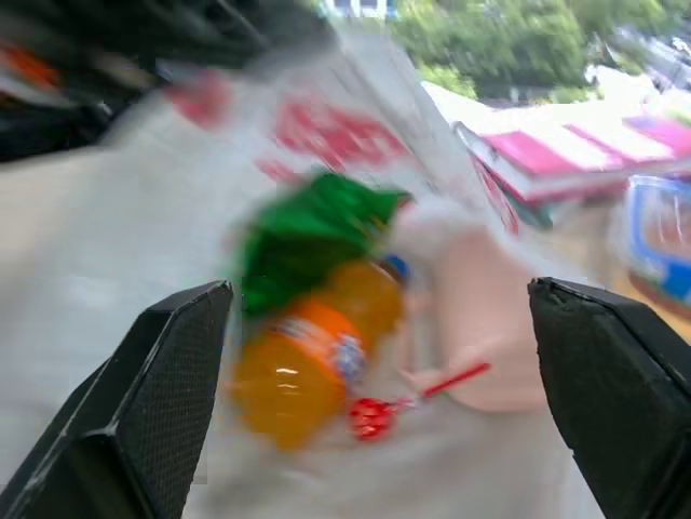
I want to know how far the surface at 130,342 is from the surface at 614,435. ~7.9cm.
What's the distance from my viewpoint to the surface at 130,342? ~6.9cm.
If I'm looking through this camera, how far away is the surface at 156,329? ~7.0cm.
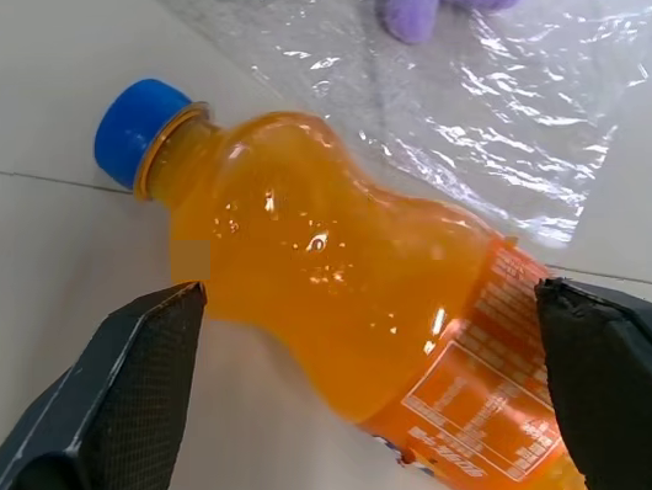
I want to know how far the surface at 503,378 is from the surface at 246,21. ~13.9cm.
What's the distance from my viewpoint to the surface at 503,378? ~9.7cm.
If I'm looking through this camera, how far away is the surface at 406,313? ~10.0cm.
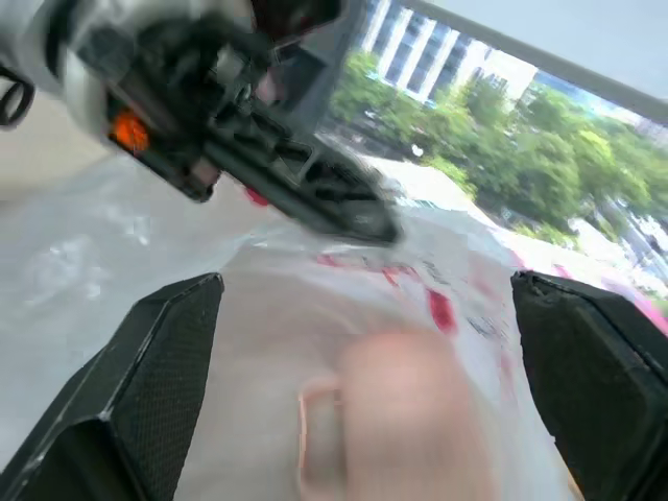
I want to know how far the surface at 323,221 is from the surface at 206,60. ~6.8cm.
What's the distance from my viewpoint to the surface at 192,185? ~16.0cm.
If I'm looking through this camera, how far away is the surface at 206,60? ~14.0cm.
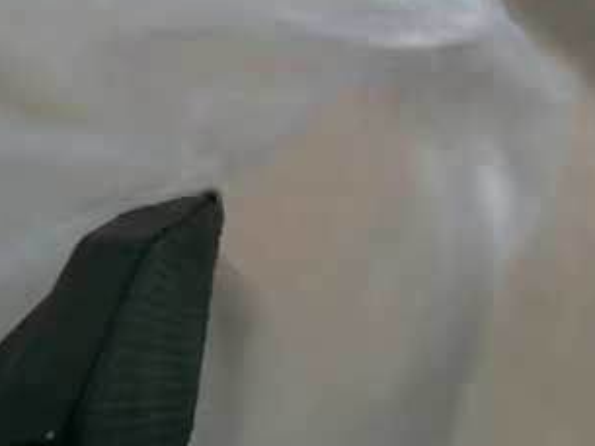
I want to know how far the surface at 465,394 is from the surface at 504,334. ~1.8cm.
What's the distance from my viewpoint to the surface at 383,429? ~14.1cm.
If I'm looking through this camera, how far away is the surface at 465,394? ~15.0cm.
